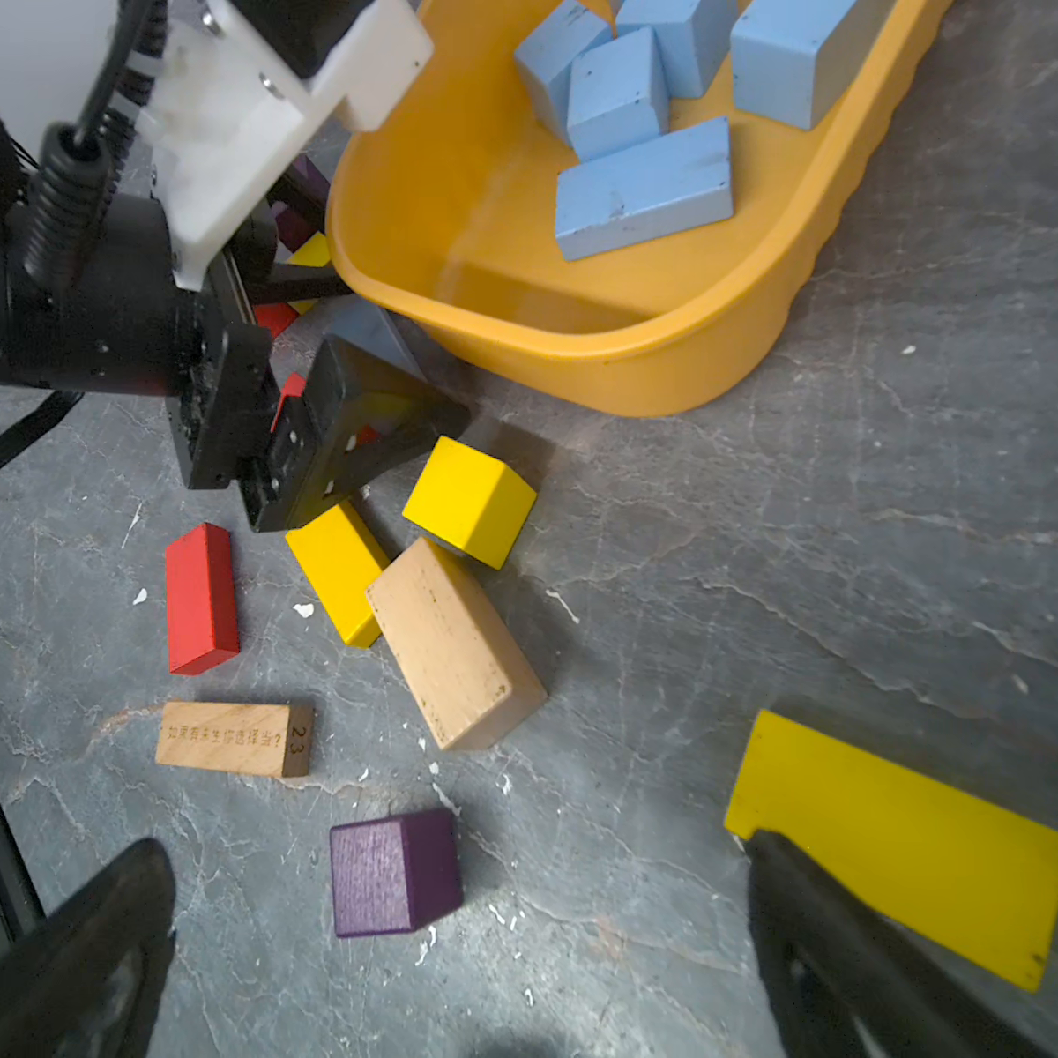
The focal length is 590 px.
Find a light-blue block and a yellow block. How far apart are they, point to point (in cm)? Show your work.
Light-blue block: at (654, 189), depth ≈ 20.7 cm
Yellow block: at (960, 868), depth ≈ 12.7 cm
Gap across the image ≈ 18.3 cm
Depth gap = 20.7 - 12.7 = 8.0 cm
Straight-line distance = sqrt(gap across the image^2 + depth gap^2) = sqrt(18.3^2 + 8.0^2) = 20.0 cm
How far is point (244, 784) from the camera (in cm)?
24.7
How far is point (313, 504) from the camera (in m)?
0.205
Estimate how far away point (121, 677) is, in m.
0.304
